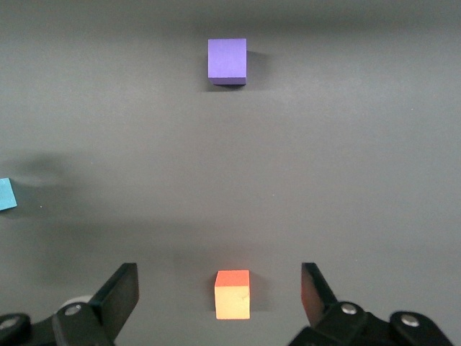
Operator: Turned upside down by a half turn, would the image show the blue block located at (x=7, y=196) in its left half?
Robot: No
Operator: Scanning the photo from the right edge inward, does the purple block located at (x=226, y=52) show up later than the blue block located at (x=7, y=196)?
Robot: No
